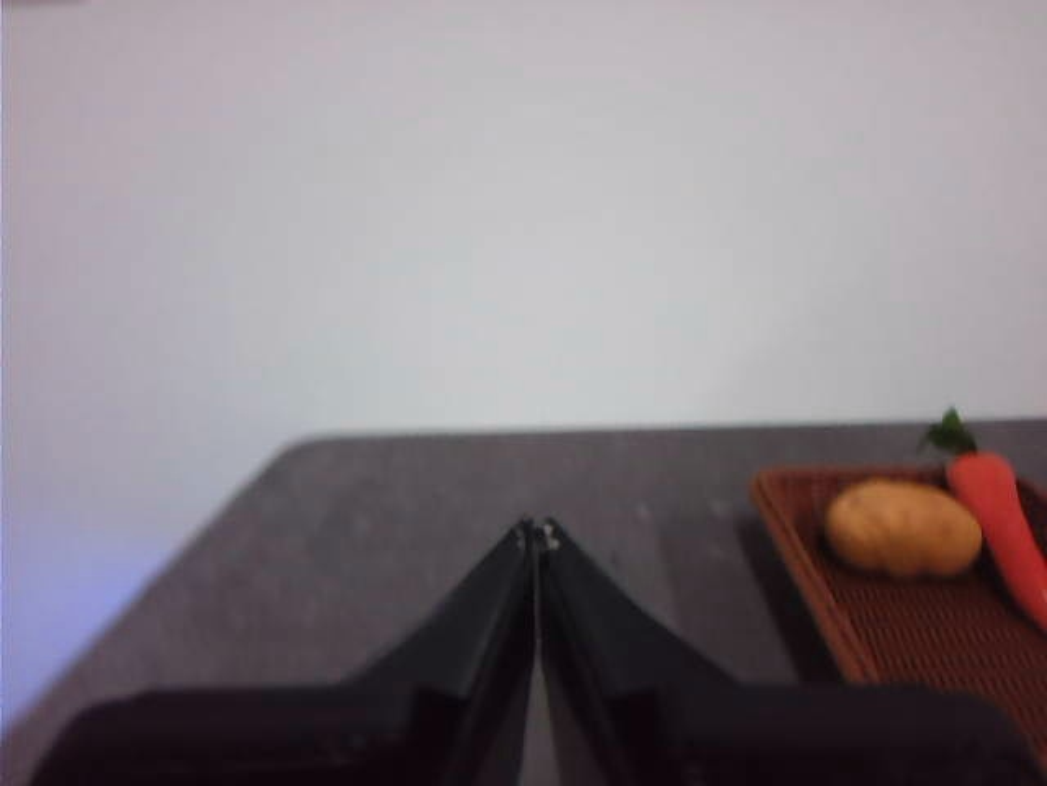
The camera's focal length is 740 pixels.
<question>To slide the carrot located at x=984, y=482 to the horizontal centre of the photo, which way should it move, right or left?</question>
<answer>left</answer>
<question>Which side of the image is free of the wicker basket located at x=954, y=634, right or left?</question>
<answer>left</answer>
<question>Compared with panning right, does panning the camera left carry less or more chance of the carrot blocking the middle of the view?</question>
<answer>less</answer>
